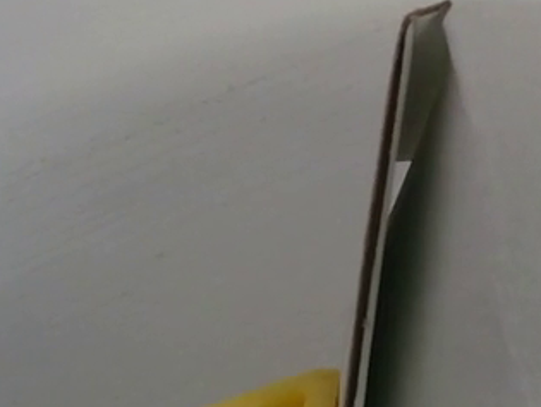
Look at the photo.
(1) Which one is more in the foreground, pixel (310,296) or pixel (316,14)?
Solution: pixel (310,296)
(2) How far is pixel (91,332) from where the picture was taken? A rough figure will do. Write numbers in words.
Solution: fifteen centimetres
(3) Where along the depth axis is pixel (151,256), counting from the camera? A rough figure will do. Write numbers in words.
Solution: sixteen centimetres
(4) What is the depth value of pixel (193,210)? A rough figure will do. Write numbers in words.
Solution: sixteen centimetres
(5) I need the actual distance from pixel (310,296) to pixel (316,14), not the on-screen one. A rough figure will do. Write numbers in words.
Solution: eight centimetres
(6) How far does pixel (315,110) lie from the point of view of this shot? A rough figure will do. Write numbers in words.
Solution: seventeen centimetres
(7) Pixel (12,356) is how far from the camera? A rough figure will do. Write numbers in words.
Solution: fifteen centimetres
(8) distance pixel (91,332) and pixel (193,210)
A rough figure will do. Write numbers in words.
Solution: three centimetres
